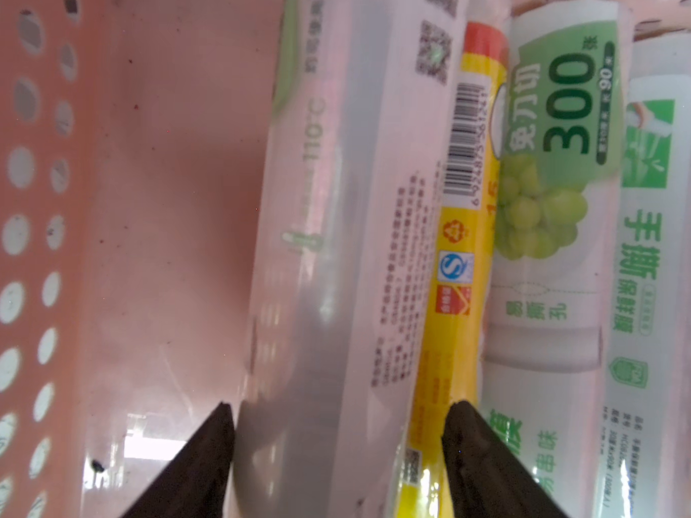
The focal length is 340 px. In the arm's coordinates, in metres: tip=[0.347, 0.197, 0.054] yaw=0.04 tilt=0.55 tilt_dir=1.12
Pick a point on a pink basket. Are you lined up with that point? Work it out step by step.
Pink basket: pixel (71, 62)
Going straight down, the gripper lands at: (346, 424)
Gap right in the picture ≈ -0.074 m
Gap up in the picture ≈ 0.093 m
Picture right, in the arm's axes = (cos(yaw), sin(yaw)) = (cos(0.04), sin(0.04)) = (0.999, 0.040)
Picture up, in the arm's axes = (-sin(yaw), cos(yaw)) = (-0.040, 0.999)
Move = gap right × picture right + gap up × picture up = -0.074 × (0.999, 0.040) + 0.093 × (-0.040, 0.999) = (-0.078, 0.090) m
Target = tip + move = (0.347, 0.197) + (-0.078, 0.090) = (0.269, 0.287) m
Length of the move = √((-0.078)² + 0.090²) = 0.119 m
Lined up (within 0.02 m)? 0.119 ≥ 0.02, so no
